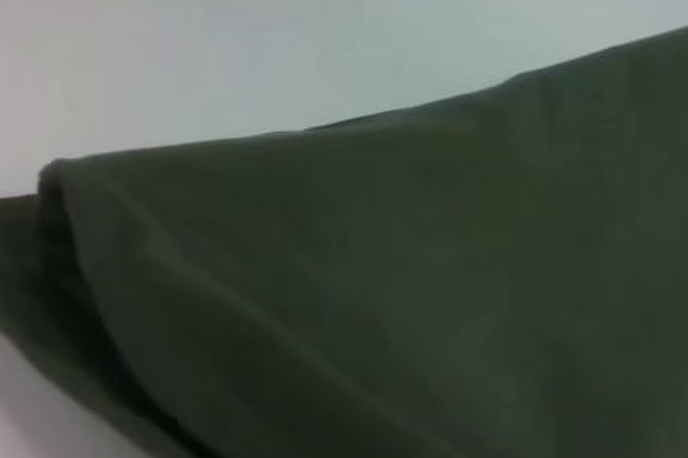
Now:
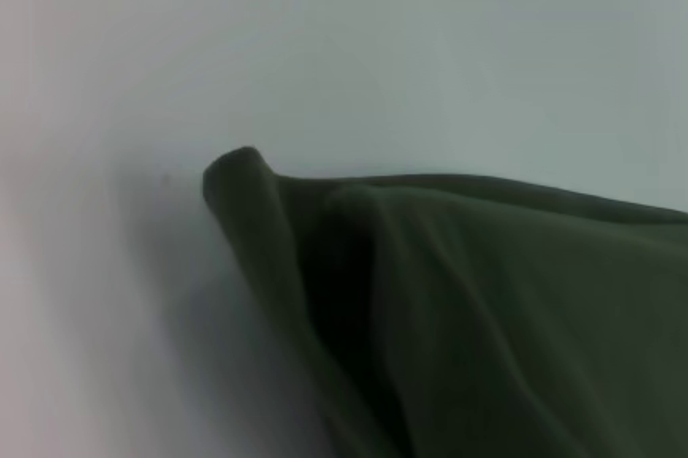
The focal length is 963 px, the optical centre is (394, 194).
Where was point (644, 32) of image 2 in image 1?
[456, 74]
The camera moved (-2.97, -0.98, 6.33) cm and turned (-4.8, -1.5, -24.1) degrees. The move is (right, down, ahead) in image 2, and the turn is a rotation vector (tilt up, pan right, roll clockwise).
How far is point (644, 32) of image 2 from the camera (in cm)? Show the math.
In image 1: (456, 74)
Lens distortion: small
With the camera's turn undone = (456, 74) rotated by (4.8, 1.5, 24.1) degrees = (543, 35)
Parallax in x = 543 - 644 = -101 px
Pixels from centre = 543 - 394 = 149 px
Depth = (focal length * move right - pixels from centre * move ahead) / parallax = (963 * (-2.97) - 149 * 6.33) / (-101) = (-2860.11 - 943.17) / (-101) = -3803.28 / (-101) = 37.7 cm
